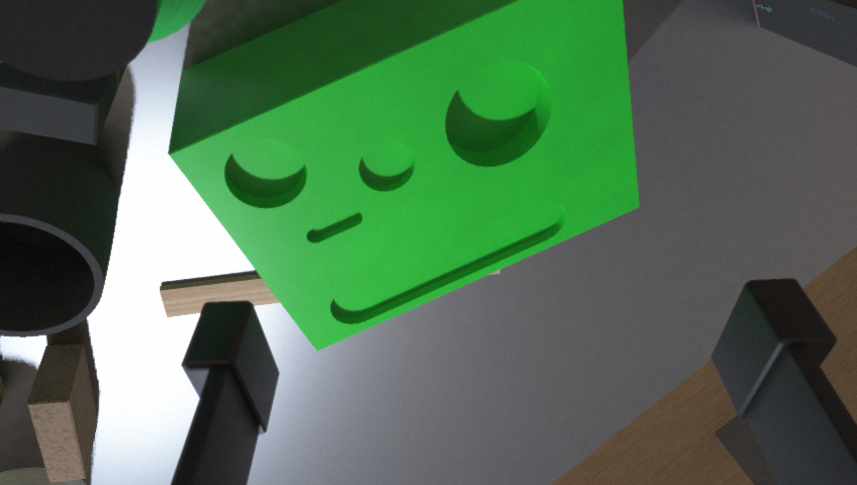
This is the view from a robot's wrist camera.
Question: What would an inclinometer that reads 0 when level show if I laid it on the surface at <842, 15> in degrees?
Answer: 90

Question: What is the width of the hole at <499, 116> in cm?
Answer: 4.1

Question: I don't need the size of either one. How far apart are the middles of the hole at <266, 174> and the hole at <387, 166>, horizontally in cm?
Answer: 4.2

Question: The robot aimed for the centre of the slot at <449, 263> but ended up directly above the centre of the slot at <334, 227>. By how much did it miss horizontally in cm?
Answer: 5.4

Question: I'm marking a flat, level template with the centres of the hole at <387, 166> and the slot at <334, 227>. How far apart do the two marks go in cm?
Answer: 3.1

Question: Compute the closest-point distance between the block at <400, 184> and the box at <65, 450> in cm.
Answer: 12.5

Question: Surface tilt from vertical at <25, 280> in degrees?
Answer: 3

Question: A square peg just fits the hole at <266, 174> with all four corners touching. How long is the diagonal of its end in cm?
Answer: 2.7

